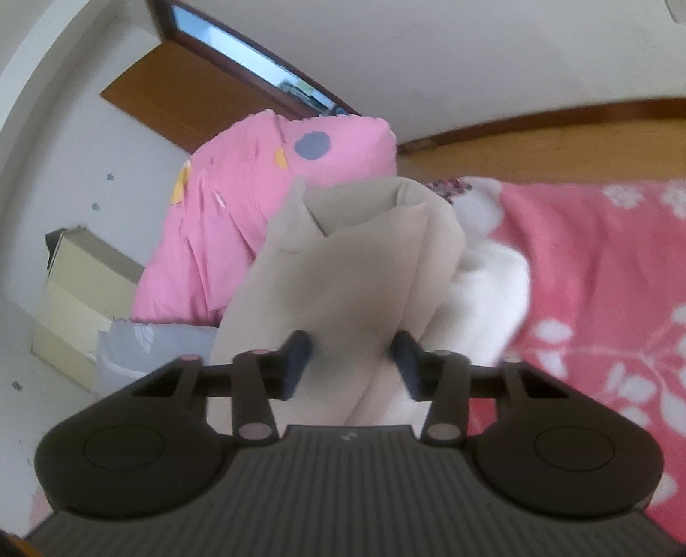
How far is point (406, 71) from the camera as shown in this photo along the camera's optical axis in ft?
3.610

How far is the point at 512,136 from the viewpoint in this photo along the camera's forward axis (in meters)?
1.035

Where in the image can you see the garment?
[352, 274]

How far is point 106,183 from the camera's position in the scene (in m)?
1.910

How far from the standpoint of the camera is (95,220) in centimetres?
192.9

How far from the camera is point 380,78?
123.4 centimetres

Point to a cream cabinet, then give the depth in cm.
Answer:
(77, 300), 160.5 cm

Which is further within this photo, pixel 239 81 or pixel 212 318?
pixel 239 81

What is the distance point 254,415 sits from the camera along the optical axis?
6.1 centimetres

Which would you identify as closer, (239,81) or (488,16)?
(488,16)

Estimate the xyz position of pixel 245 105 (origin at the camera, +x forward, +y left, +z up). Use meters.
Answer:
(2.072, 0.777, 1.157)

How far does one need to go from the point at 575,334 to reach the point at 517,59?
3.170ft

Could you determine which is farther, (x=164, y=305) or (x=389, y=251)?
(x=164, y=305)

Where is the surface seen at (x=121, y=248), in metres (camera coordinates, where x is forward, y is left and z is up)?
(2.050, 1.795, 0.110)

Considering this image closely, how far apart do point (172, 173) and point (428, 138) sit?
1841 mm

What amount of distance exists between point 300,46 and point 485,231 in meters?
1.501

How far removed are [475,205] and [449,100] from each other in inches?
42.31

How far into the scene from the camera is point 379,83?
1.277 m

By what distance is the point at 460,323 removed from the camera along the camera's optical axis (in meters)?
0.149
